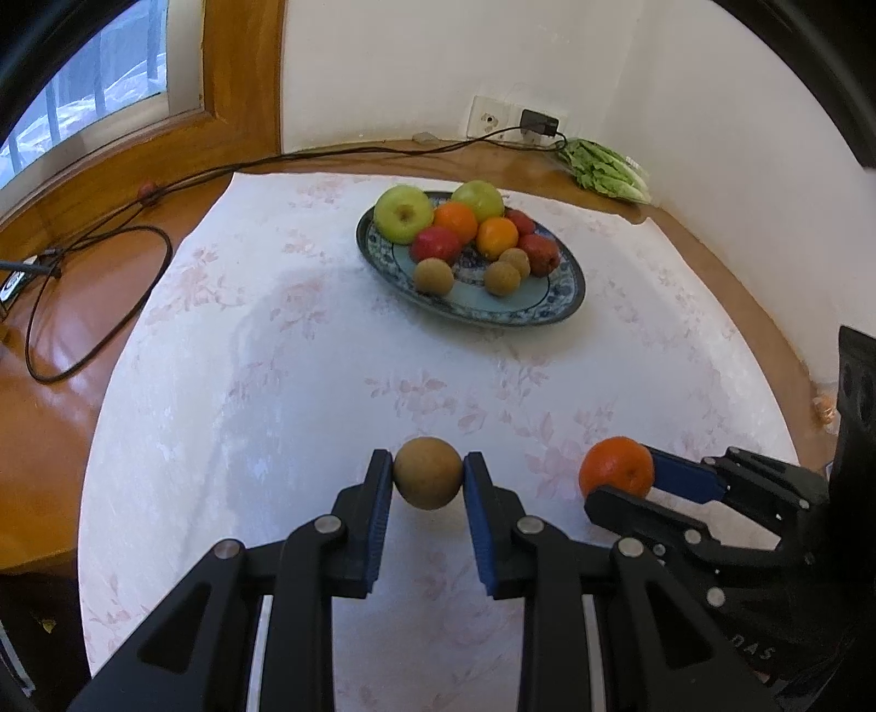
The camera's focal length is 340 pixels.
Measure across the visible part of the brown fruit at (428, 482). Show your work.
Physical size ≈ 2.6 cm
Edge pixels: (428, 436), (428, 510)
Size in the image = 510 - 436 = 74 px
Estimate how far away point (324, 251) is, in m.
0.229
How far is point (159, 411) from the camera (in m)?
0.136
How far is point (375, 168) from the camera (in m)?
0.360
